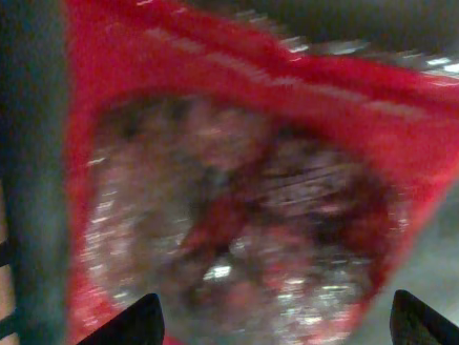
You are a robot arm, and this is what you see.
> Looking through the wrist camera, do I go up or down to face the glossy snack packet located at 268,156 head-on? Answer in JSON.
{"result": "up"}
> Determine the left-right offset of the glossy snack packet located at 268,156 from the fingertips. Answer in mm. Answer in JSON. Use signs: + is right.
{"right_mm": -2}
> How far is the glossy snack packet located at 268,156 from where the picture was taken, in mm? Answer in JSON.
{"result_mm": 94}
